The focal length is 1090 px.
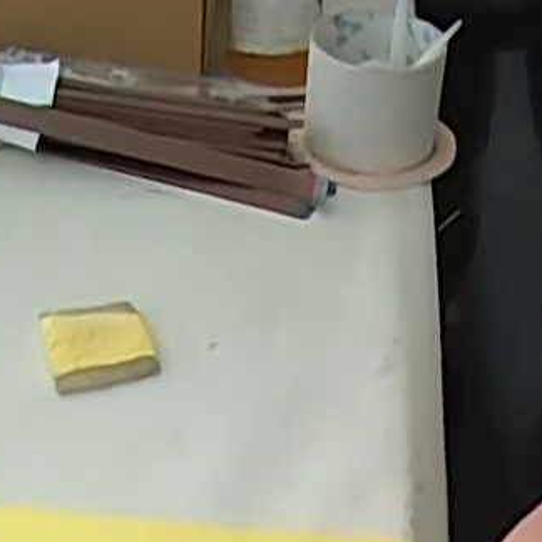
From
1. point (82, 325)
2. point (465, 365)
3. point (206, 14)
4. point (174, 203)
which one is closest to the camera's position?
point (82, 325)

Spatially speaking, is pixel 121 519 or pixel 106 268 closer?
pixel 121 519

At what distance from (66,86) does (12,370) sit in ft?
0.733

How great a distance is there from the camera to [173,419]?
0.468 meters

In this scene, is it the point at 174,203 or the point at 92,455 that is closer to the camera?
the point at 92,455

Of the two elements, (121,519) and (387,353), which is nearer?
(121,519)

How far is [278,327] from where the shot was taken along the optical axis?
0.525 m

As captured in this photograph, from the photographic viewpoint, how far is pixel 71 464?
0.445 metres

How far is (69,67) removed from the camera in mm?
661

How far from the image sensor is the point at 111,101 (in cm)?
63.9

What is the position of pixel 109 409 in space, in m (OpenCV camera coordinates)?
(-0.069, 0.059, 0.471)

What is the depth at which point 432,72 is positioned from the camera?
0.626m

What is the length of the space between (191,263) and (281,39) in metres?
0.215

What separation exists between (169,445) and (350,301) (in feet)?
0.447

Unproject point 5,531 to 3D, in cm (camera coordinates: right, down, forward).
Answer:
(-9.8, 9.7, 41.2)

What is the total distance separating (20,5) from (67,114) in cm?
9.3

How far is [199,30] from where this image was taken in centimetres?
68.6

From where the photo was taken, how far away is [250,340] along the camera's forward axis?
0.517 m

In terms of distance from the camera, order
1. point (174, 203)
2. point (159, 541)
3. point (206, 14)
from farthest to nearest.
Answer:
point (206, 14) > point (174, 203) > point (159, 541)

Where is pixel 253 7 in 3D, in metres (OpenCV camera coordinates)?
(-0.011, -0.170, 0.706)

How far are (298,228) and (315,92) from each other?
8.2 centimetres

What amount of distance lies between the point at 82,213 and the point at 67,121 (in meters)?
0.065

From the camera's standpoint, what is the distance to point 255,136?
63.4 centimetres
